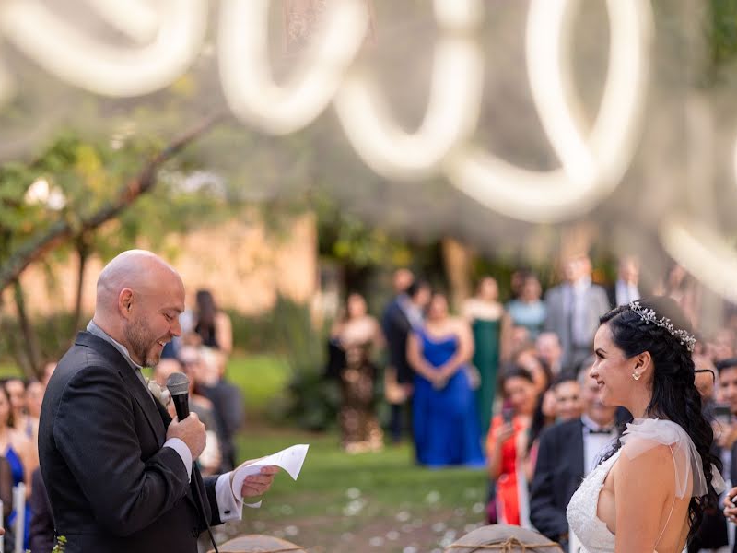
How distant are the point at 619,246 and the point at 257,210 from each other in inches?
301

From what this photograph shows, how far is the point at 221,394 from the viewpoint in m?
10.5

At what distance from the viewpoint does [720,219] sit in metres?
20.8

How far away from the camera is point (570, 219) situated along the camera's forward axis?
71.3 ft

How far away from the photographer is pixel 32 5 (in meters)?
9.80

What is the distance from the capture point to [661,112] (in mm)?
19278

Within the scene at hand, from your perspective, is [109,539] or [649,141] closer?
[109,539]

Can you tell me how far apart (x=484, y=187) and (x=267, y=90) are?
3034mm

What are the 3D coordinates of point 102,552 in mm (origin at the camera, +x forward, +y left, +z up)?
(3968, 819, -850)

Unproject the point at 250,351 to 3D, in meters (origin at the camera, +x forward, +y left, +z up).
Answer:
(35.27, 3.24, -2.06)

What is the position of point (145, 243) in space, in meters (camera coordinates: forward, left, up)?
(13.44, 2.33, 0.34)

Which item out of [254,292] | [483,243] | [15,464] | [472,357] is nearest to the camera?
[15,464]

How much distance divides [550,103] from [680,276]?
2.85m

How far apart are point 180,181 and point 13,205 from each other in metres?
2.09

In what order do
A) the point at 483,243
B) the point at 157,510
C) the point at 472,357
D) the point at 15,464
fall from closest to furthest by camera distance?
the point at 157,510 → the point at 15,464 → the point at 472,357 → the point at 483,243

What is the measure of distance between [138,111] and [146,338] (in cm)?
779

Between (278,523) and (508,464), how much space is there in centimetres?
358

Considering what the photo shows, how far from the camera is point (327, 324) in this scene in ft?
65.0

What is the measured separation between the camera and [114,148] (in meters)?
11.5

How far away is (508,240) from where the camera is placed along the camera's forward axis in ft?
77.2

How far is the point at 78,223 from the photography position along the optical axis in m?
10.8

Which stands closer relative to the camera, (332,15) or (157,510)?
(157,510)

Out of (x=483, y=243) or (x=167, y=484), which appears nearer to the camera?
(x=167, y=484)
